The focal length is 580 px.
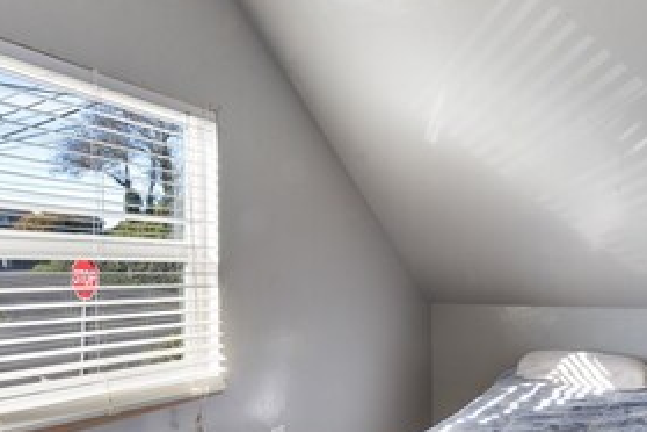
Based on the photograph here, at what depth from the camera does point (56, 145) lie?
1.67m

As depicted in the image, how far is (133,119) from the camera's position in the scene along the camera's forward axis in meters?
1.88

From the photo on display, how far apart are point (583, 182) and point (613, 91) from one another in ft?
1.51

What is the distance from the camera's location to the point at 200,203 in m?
2.06

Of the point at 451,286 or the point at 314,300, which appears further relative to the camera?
the point at 451,286

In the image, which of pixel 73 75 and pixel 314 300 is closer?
pixel 73 75

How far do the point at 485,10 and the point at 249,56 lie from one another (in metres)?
0.89

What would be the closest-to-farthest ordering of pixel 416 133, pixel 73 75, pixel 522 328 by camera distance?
pixel 73 75 < pixel 416 133 < pixel 522 328

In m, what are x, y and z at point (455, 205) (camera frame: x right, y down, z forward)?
(0.62, -0.03, 2.63)

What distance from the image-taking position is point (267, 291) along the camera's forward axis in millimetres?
2239

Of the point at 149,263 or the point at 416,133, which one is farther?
the point at 416,133

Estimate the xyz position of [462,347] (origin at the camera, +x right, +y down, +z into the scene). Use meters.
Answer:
(0.85, 0.81, 3.37)

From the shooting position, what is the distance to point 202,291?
2.03 m

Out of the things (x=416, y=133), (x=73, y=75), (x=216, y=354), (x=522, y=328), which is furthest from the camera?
(x=522, y=328)

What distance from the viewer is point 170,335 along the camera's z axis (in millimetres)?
1923

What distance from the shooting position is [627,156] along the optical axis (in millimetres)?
2062

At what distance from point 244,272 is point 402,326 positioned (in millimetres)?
1343

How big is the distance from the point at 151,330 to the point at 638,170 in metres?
1.82

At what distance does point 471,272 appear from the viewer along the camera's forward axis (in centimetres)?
305

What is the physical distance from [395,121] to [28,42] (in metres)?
1.30

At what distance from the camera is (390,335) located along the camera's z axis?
3058 mm

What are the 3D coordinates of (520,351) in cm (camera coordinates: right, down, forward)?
(115, 79, 317)

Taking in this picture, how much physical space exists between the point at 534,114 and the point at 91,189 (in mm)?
1489
